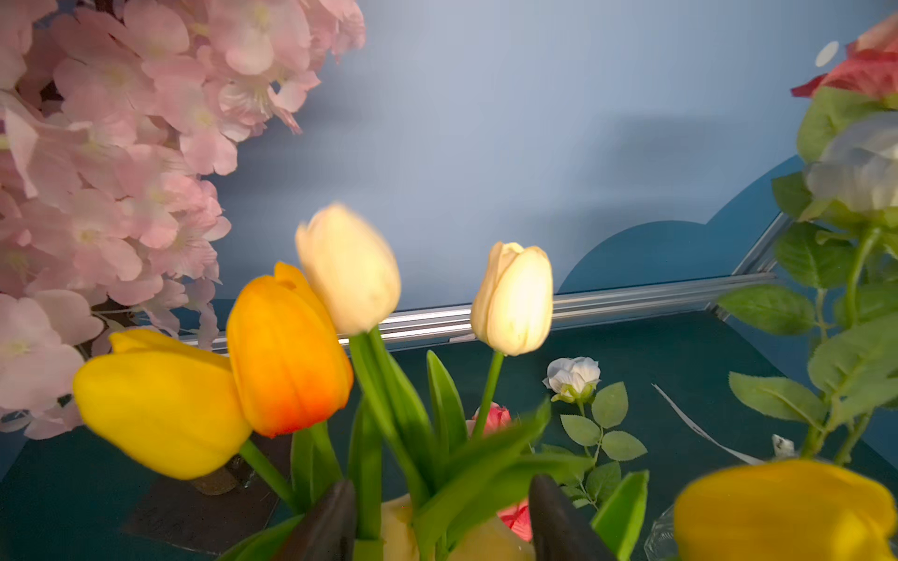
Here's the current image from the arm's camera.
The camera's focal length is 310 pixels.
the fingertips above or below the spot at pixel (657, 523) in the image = above
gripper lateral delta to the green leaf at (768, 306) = 23 centimeters right
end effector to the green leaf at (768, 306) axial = 13 centimeters
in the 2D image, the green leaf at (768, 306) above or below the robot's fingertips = above
